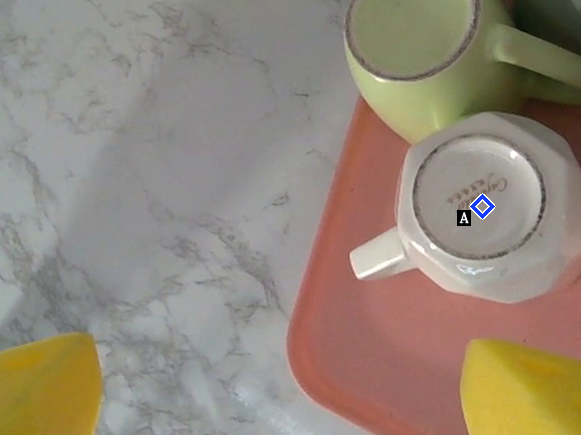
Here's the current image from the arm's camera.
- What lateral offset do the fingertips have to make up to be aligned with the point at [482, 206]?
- right by 7.2 centimeters
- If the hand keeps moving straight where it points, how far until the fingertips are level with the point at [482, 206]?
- approximately 10.4 centimeters
